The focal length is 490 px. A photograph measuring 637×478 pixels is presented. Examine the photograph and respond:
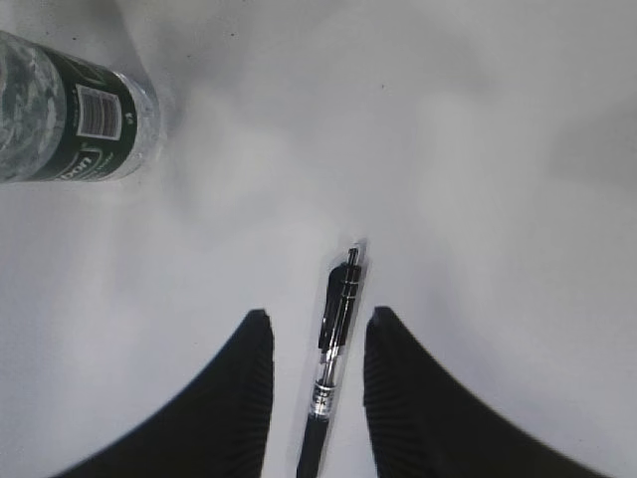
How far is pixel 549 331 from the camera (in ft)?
0.807

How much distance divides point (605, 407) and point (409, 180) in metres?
0.148

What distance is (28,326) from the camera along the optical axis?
0.993 feet

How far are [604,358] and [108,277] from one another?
0.887ft

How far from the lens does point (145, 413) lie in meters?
0.293

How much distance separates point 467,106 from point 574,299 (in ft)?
0.358

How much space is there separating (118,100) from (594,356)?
0.262 metres

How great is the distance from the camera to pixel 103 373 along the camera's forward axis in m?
0.296

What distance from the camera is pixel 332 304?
0.257 metres

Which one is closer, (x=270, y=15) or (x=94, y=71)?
(x=94, y=71)

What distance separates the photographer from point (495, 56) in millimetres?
241

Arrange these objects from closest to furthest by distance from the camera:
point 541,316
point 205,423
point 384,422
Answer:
point 205,423
point 384,422
point 541,316

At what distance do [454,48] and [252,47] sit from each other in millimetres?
105

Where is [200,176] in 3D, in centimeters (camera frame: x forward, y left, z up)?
(27.4, 6.7, 2.4)

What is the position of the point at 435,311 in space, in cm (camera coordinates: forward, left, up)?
(25.6, -6.0, -4.8)

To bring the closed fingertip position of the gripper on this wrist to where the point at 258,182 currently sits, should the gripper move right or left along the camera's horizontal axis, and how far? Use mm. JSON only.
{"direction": "left", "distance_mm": 33}

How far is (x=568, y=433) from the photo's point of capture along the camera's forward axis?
0.814ft

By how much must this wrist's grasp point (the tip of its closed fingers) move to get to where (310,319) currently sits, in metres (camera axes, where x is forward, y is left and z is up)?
(0.147, 0.004, -0.029)

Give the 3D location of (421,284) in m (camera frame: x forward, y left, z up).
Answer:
(0.256, -0.053, -0.034)

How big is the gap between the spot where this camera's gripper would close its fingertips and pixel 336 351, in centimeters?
14.5

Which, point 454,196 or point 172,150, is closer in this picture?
point 454,196

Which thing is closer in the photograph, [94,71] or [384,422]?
[384,422]

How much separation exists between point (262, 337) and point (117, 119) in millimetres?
170

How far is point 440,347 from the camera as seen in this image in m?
0.257

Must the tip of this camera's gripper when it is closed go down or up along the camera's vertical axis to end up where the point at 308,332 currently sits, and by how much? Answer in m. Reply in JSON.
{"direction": "down", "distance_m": 0.037}

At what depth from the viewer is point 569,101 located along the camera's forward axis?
237 millimetres

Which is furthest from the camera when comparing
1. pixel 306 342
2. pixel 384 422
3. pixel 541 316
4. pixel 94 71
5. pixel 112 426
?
pixel 112 426
